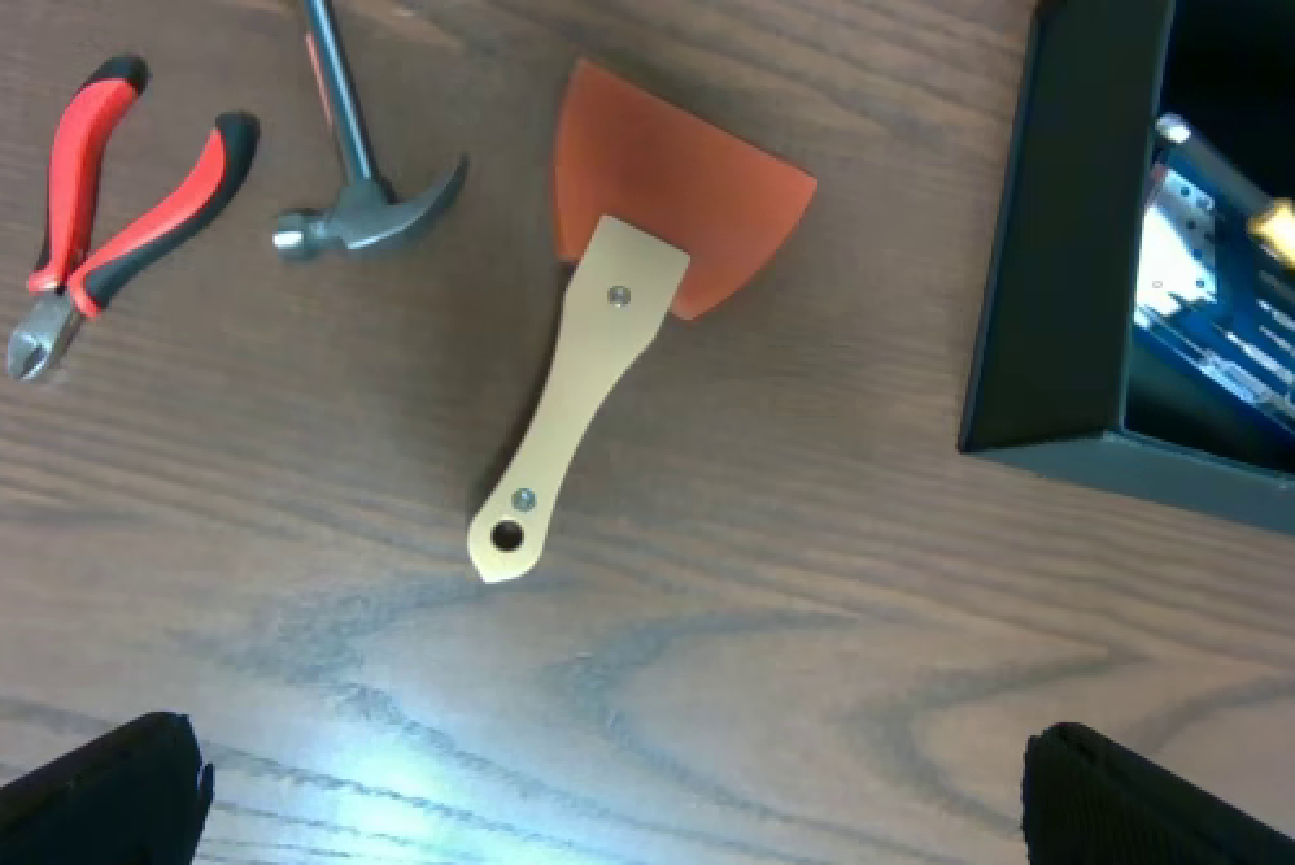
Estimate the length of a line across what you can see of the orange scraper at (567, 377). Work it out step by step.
Physical size ≈ 17.4 cm
Edges: (473, 562), (699, 120)
Apparent size = √((699 - 473)² + (562 - 120)²) = 496 px
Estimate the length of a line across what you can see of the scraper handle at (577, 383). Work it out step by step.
Physical size ≈ 12.7 cm
Edges: (483, 580), (648, 236)
Apparent size = √((648 - 483)² + (580 - 236)²) = 382 px
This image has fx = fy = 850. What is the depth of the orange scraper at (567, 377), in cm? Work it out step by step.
Distance = focal length · physical size / apparent size = 850 · 17.4 / 496 = 29.8 cm
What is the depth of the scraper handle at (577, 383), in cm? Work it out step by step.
Distance = focal length · physical size / apparent size = 850 · 12.7 / 382 = 28.3 cm
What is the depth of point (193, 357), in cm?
27.9
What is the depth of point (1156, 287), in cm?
31.8
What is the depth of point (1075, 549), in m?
0.314
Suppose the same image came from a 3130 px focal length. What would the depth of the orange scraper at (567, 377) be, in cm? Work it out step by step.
Distance = focal length · physical size / apparent size = 3130 · 17.4 / 496 = 109.8 cm
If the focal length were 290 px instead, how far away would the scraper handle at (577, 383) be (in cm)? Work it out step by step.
Distance = focal length · physical size / apparent size = 290 · 12.7 / 382 = 9.6 cm
